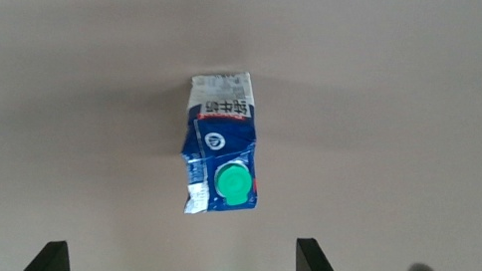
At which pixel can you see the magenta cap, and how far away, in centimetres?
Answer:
Not in frame
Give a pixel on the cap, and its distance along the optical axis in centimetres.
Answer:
(233,181), 34 cm
